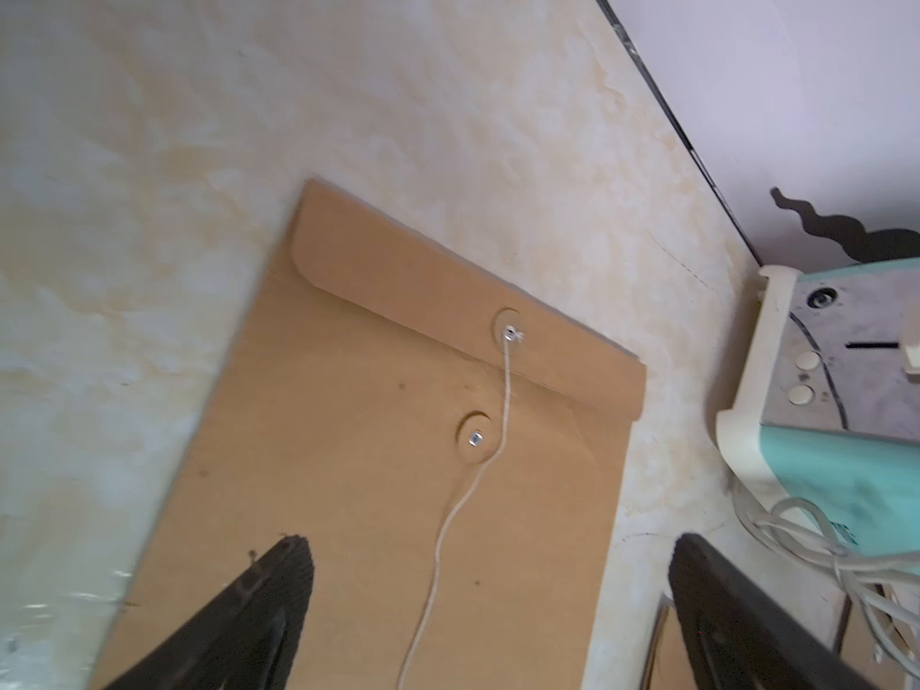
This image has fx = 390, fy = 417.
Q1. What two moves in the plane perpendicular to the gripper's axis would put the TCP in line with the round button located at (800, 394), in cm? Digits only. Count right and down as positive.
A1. [21.7, 6.7]

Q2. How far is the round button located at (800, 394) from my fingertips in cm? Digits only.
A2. 28.0

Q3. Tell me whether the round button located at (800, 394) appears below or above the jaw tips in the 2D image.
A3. above

